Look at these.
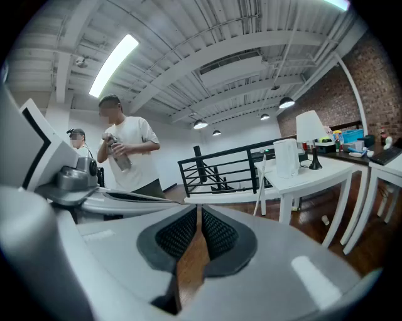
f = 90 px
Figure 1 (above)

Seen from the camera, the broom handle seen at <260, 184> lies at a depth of 2.2 feet.
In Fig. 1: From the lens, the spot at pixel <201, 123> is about 9.9 feet away.
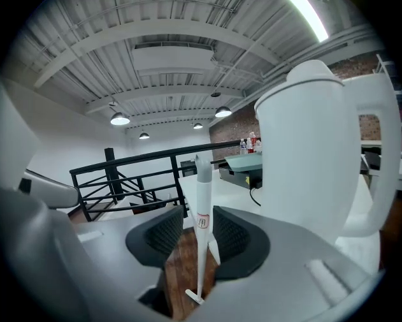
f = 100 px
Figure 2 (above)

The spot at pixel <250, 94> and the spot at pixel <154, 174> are 12.3 feet apart.
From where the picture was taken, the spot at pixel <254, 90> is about 8.9 feet away.
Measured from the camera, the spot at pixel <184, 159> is 19.9 feet away.
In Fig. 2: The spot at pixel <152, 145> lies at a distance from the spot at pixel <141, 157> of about 16.5 feet.
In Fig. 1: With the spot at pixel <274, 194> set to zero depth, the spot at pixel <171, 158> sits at 8.3 feet.
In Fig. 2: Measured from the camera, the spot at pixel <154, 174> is 3.2 feet away.
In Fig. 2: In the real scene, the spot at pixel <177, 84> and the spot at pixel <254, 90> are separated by 8.8 feet, point to point.
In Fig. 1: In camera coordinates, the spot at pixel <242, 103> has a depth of 13.0 feet.
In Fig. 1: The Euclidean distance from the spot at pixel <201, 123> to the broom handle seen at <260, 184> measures 9.1 feet.
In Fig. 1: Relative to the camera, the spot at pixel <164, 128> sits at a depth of 11.9 feet.
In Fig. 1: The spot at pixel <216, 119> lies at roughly 16.2 feet from the camera.
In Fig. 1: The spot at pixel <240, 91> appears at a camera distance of 8.6 feet.
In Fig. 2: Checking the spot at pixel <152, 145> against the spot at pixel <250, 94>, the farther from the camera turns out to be the spot at pixel <152, 145>.
